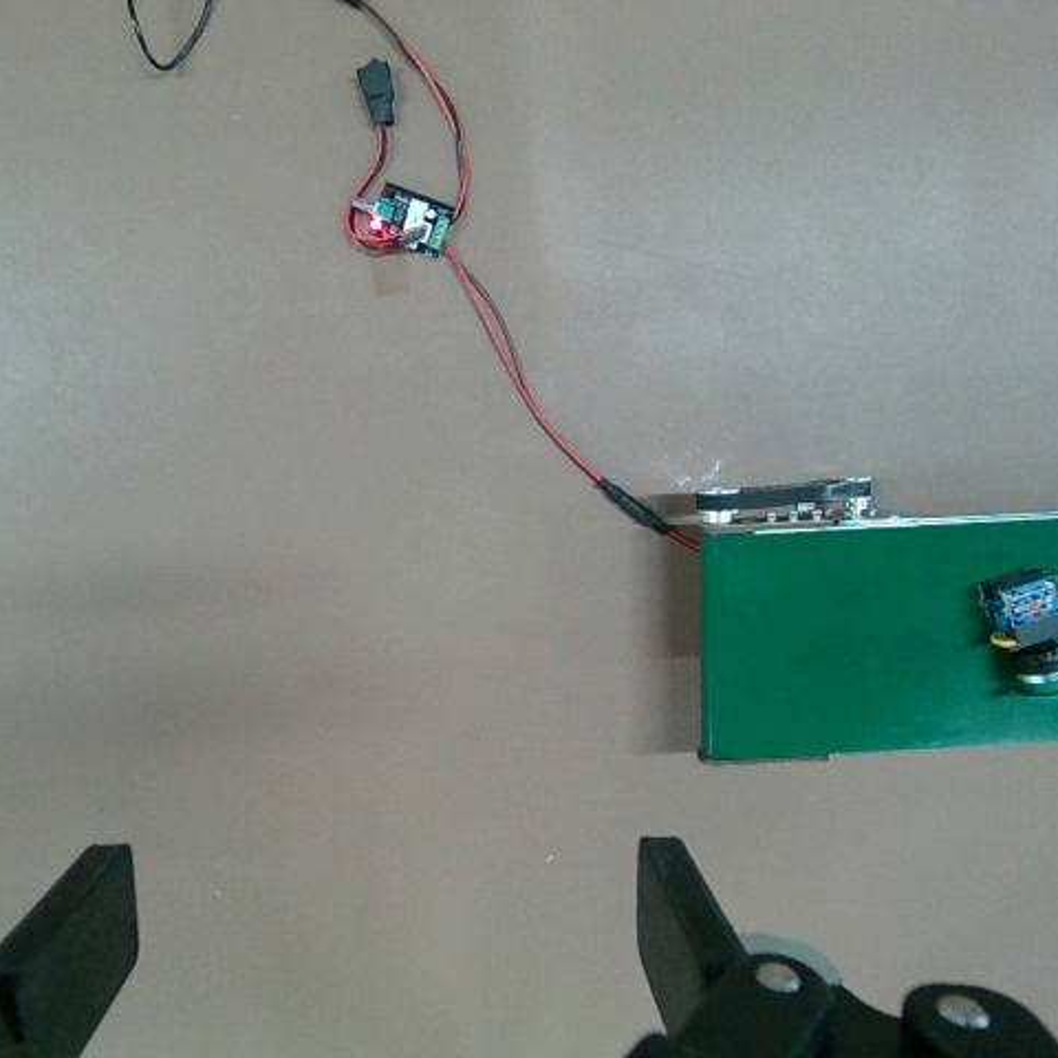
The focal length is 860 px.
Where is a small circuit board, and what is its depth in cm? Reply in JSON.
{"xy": [402, 210], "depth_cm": 55.7}
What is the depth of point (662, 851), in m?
0.14
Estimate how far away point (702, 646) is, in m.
0.55
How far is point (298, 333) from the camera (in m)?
0.58
